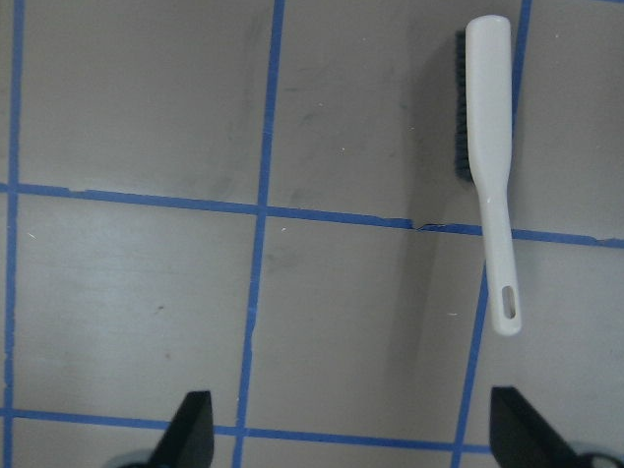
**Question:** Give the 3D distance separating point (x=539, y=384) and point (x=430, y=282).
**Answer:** Around 7 in.

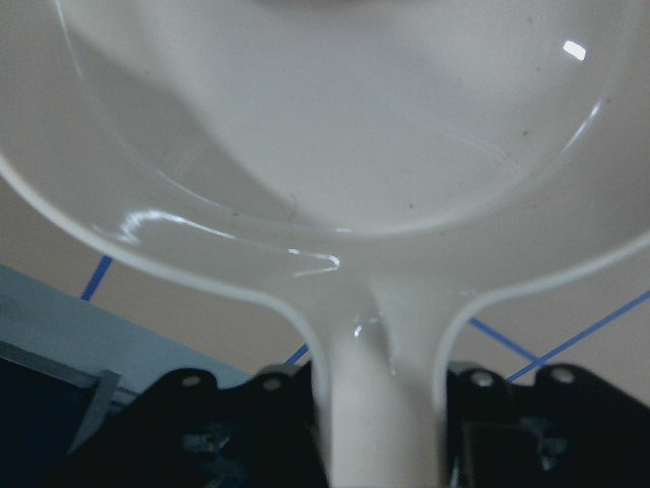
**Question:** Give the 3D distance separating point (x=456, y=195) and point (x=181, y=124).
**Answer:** Around 4 in.

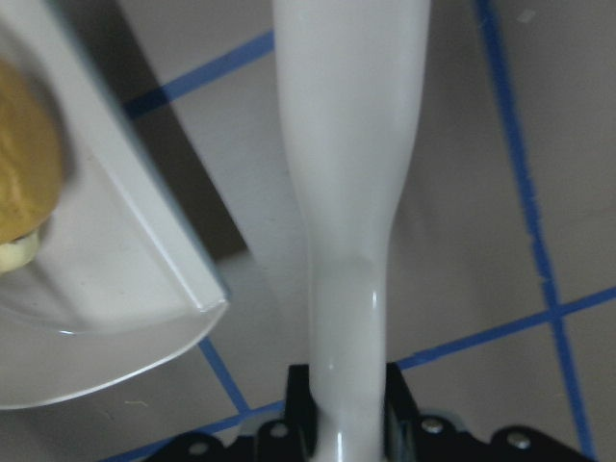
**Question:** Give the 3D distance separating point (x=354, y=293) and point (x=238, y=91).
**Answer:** Around 7 in.

